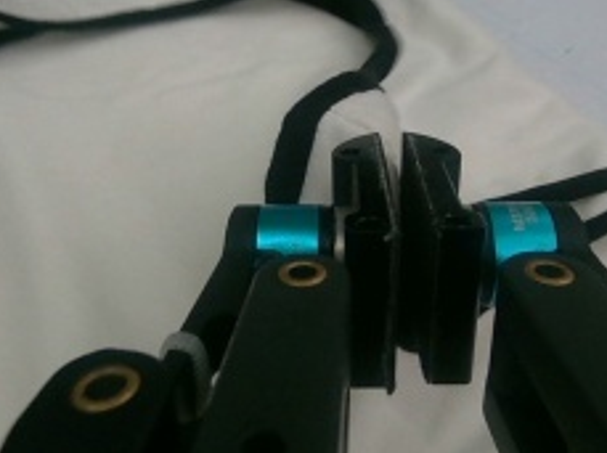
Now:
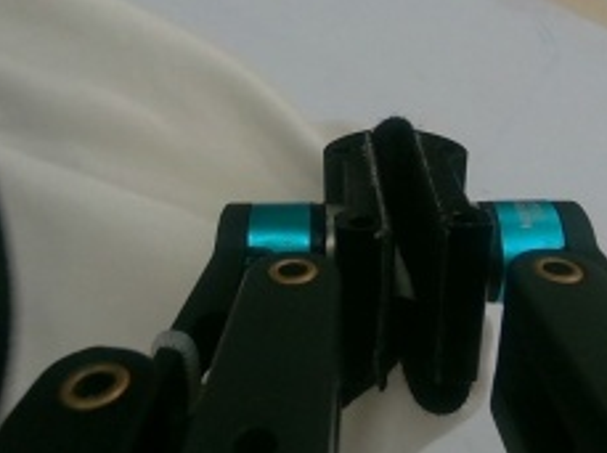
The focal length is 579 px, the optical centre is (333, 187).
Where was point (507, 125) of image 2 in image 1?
out of view
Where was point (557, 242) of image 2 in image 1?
on the gripper
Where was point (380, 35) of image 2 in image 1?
out of view
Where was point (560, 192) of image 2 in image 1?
out of view
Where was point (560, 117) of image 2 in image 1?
out of view
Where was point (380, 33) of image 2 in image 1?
out of view
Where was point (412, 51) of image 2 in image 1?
out of view
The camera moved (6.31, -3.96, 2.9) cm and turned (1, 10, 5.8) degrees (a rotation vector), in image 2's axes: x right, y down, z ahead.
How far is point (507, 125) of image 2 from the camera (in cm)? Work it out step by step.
Same point in image 1: out of view, so can't triangulate
Depth ≈ 26.3 cm
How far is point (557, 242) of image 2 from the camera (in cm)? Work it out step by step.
Same point in image 1: it moves with the camera, so can't triangulate
Depth ≈ 8.5 cm
